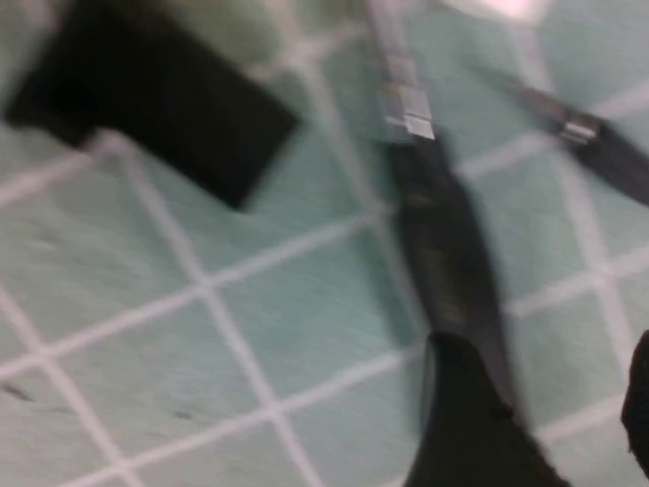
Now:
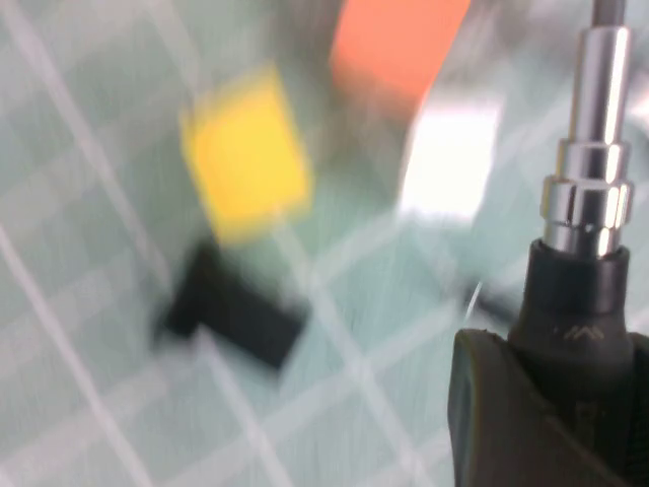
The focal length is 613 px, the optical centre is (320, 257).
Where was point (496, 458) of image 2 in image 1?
on the gripper
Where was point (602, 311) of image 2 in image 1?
moved
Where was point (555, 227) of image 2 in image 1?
moved
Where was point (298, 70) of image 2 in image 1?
out of view
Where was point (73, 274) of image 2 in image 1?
out of view
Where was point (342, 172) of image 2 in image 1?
out of view
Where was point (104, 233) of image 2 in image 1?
out of view
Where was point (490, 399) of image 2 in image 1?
on the gripper
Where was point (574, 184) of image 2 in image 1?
moved
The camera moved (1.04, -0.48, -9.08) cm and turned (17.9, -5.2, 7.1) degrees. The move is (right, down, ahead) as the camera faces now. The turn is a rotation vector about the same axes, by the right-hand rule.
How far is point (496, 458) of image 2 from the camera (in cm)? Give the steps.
In image 1: it moves with the camera, so can't triangulate
Depth ~ 7.0 cm
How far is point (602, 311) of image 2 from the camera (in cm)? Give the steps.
In image 1: it moved, so can't triangulate
Depth ~ 10.0 cm
